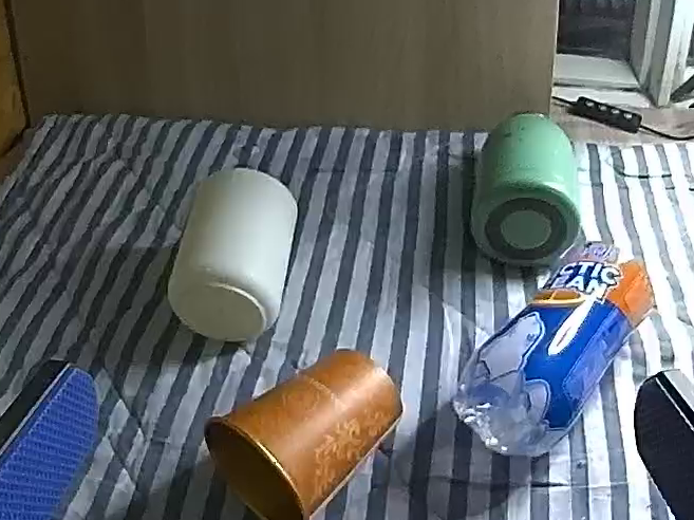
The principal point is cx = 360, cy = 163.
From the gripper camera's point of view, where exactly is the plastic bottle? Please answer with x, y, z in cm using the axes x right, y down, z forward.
(9.9, 9.2, 31.4)
